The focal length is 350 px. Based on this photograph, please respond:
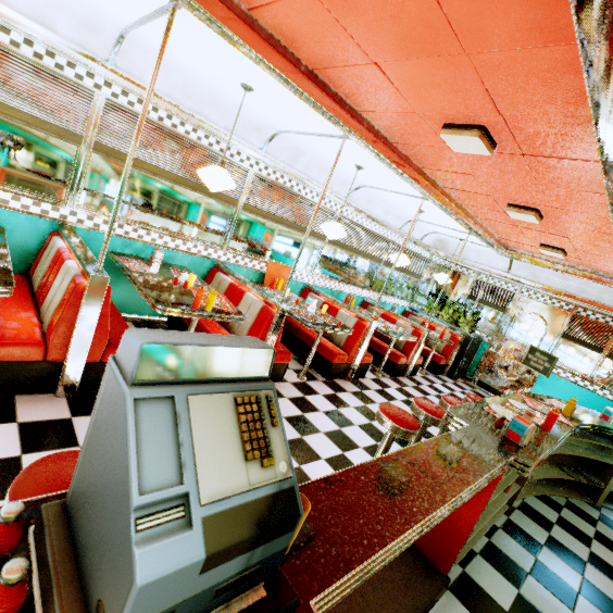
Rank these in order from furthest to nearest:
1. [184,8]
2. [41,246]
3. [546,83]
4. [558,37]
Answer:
[41,246] → [184,8] → [546,83] → [558,37]

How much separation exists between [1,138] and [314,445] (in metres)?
4.27

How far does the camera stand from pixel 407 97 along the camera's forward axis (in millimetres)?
2649

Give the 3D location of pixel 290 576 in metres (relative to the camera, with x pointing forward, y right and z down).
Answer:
(0.93, -0.04, 0.70)

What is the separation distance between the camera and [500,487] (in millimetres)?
2936

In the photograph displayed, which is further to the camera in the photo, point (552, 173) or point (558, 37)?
point (552, 173)

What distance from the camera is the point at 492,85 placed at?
211cm

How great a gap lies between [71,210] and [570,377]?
31.7 ft

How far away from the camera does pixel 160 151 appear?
4.02 meters

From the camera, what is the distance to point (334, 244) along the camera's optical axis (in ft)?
21.7

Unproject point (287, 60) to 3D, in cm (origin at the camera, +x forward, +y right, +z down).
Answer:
(263, -15, -192)

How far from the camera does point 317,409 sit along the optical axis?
14.6ft

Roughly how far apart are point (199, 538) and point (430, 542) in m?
2.63

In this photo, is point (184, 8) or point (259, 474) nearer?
point (259, 474)

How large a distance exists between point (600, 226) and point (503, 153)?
6.06 feet

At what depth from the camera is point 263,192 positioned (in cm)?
518

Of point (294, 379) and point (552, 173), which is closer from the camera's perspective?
point (552, 173)

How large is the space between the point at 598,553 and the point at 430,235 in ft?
20.7

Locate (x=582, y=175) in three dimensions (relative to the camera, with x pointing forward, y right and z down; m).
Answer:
(2.86, 2.24, -1.07)

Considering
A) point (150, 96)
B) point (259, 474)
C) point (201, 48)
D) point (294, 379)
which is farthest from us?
point (294, 379)

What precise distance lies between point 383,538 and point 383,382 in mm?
5408

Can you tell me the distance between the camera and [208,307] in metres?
3.41

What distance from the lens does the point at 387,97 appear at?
277 centimetres
